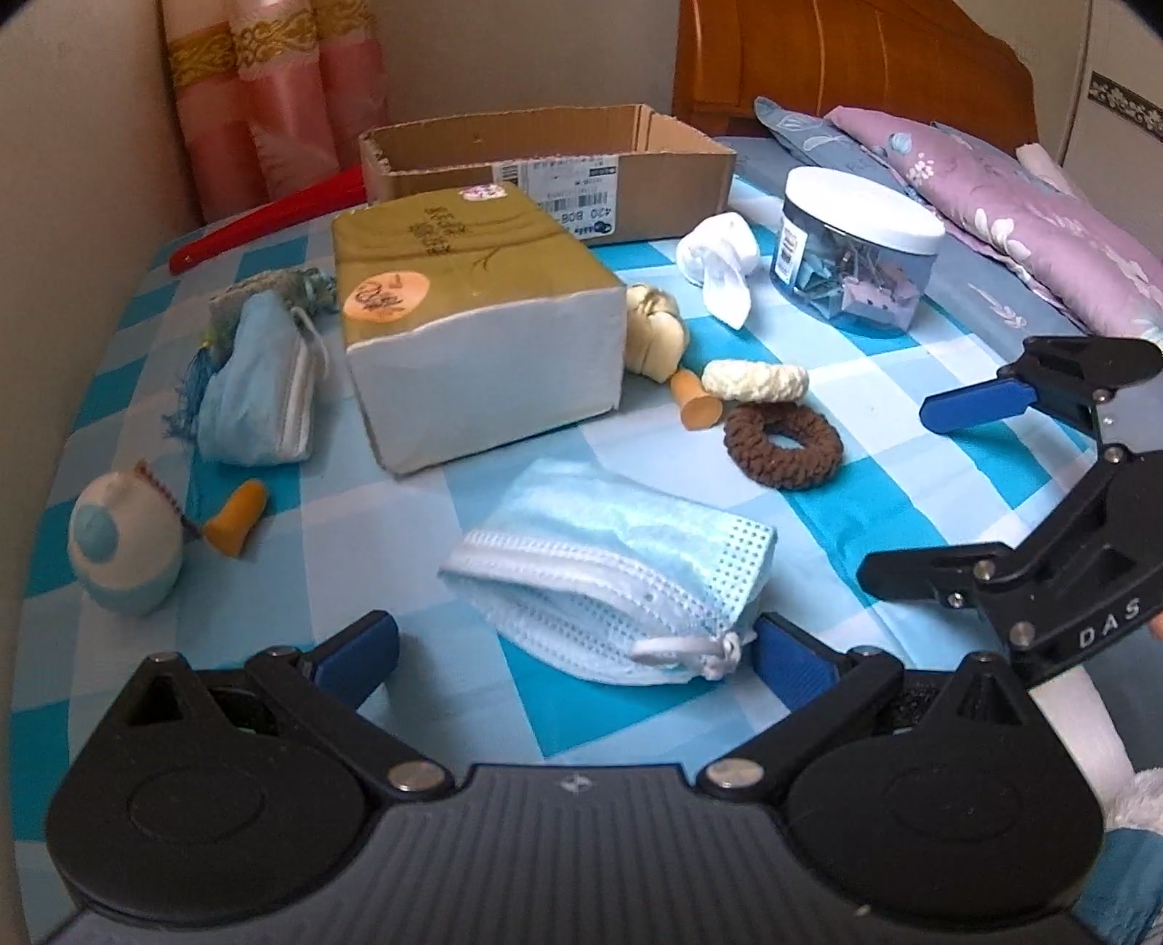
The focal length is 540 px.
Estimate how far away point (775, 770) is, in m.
0.06
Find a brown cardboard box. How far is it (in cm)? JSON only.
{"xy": [672, 179], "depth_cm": 29.5}
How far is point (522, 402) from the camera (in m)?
0.19
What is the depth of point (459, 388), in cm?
17.4
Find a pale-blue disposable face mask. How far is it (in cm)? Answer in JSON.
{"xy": [611, 578], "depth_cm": 12.4}
